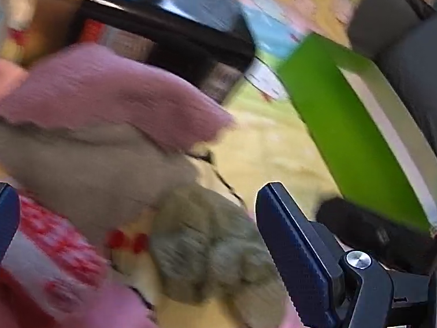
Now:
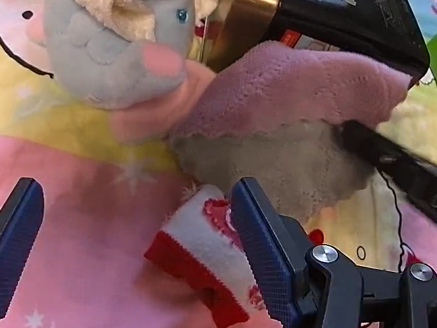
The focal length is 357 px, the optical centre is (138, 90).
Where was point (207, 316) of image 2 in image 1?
[9, 318]
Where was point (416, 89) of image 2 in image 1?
[265, 104]
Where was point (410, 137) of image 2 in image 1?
[258, 149]
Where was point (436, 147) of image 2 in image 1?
[291, 159]
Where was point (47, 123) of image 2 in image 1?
out of view
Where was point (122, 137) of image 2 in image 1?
out of view
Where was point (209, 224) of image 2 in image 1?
out of view
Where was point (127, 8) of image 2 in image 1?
out of view
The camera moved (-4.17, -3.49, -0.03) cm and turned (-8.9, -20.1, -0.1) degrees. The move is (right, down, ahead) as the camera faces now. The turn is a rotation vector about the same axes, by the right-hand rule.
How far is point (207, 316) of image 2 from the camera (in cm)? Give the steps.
Same point in image 1: (9, 318)
Lens distortion: too large to triangulate
Depth by eye ~ 15.7 cm
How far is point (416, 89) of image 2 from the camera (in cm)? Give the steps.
Same point in image 1: (265, 104)
Lens distortion: too large to triangulate
Depth by eye ~ 29.5 cm
